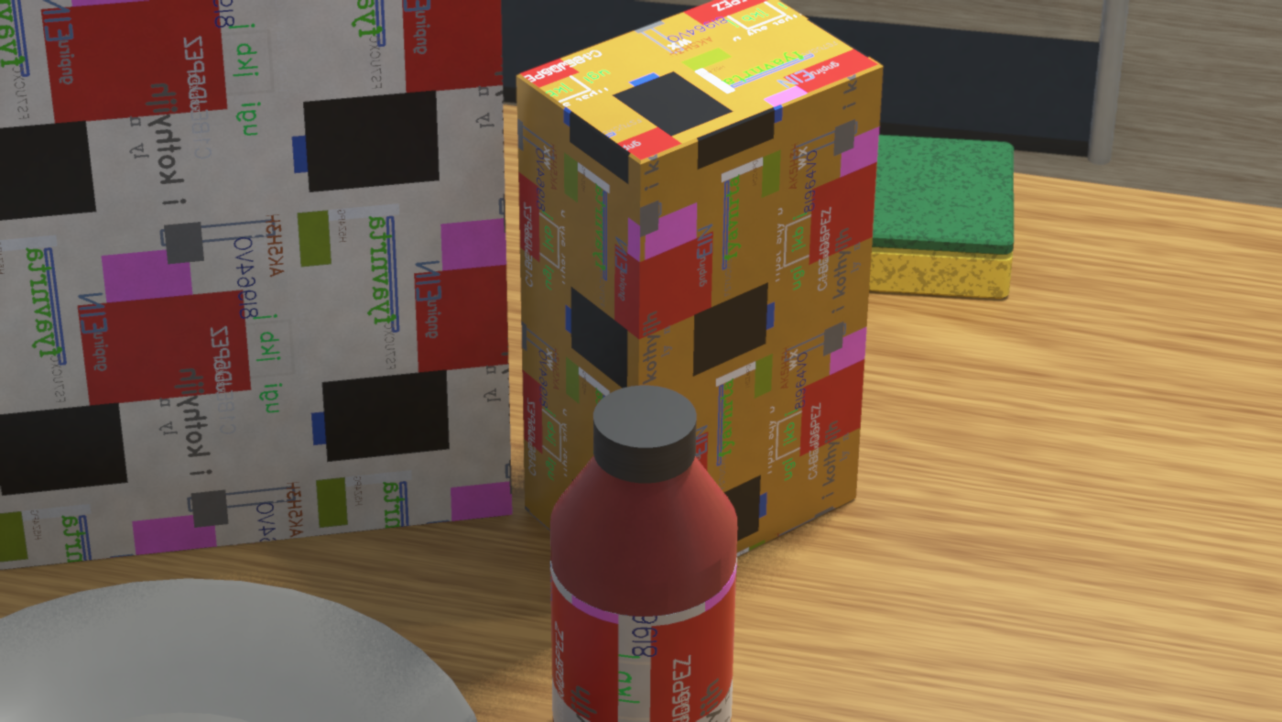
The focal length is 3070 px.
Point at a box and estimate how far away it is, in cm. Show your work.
Location: (702, 251)
Edge pixels: (520, 278), (869, 278)
Apparent size = 869 − 520 = 349 px
Real size ≈ 11.5 cm
Depth = focal length × real size / apparent size = 3070 × 11.5 / 349 = 101.2 cm
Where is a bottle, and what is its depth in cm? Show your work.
Location: (643, 572)
Edge pixels: (550, 553), (735, 553)
Apparent size = 735 − 550 = 185 px
Real size ≈ 5.5 cm
Depth = focal length × real size / apparent size = 3070 × 5.5 / 185 = 91.3 cm
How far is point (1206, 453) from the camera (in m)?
1.09
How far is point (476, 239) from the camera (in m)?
0.99
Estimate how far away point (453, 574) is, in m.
1.03
